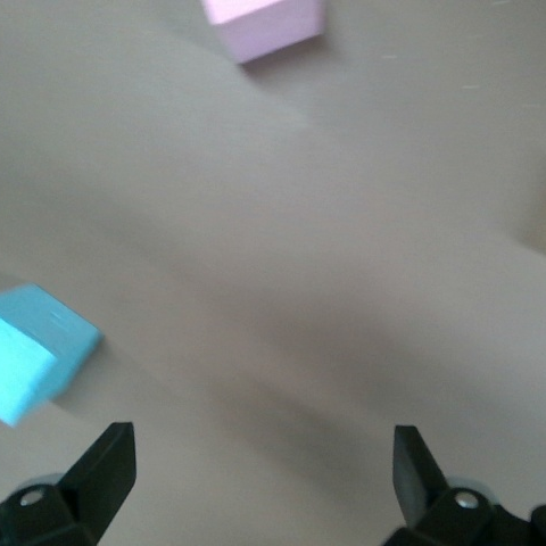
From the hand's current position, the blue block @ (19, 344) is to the left.
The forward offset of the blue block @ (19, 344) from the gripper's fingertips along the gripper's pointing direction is 11.4 centimeters.
